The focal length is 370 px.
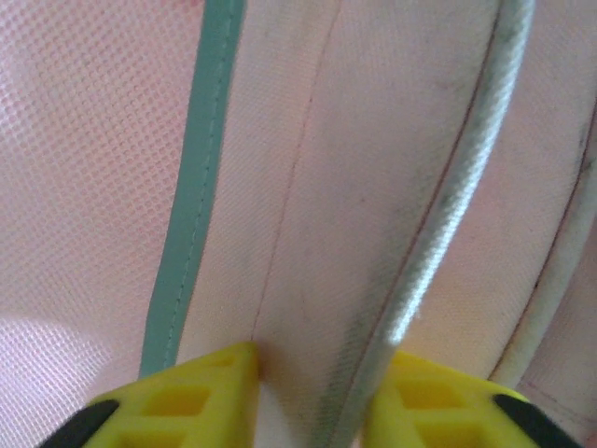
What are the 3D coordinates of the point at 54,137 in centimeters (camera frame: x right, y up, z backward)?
(-5.9, 2.0, -8.7)

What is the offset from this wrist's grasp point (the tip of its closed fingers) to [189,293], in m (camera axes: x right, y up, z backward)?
(-0.031, 0.016, -0.004)

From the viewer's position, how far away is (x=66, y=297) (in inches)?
3.98

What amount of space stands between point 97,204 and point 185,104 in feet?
0.112

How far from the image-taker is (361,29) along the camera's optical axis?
6.7 cm

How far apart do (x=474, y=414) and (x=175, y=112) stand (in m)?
0.086

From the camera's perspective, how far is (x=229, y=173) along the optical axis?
89 mm

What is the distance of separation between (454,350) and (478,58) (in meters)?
0.092

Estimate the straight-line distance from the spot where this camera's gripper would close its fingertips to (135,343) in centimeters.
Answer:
5.1

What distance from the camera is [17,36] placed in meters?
0.080

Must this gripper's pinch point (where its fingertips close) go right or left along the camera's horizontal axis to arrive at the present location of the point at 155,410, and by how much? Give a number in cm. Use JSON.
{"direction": "left", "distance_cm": 2.7}

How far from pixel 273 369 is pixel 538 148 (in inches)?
3.68

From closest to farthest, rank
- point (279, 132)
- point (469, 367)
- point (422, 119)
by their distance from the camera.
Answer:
point (422, 119) → point (279, 132) → point (469, 367)

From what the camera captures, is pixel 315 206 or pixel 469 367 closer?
pixel 315 206

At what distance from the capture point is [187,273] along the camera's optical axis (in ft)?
0.317

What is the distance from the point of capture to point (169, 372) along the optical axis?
2.92 inches

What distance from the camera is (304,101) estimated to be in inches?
3.08

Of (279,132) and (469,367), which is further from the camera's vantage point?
(469,367)

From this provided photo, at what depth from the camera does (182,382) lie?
7.1 cm

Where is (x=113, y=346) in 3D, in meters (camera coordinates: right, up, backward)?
(-0.055, -0.037, -0.107)

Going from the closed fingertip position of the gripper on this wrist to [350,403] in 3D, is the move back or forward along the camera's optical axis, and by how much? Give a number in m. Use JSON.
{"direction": "back", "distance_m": 0.022}

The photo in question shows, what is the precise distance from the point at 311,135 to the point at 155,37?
0.136 ft

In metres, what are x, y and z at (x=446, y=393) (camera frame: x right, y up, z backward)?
(0.028, -0.033, -0.069)

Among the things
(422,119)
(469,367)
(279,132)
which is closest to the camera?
(422,119)

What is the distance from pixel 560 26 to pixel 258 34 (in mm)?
77

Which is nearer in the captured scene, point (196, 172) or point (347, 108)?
point (347, 108)

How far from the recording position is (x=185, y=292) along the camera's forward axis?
3.85 inches
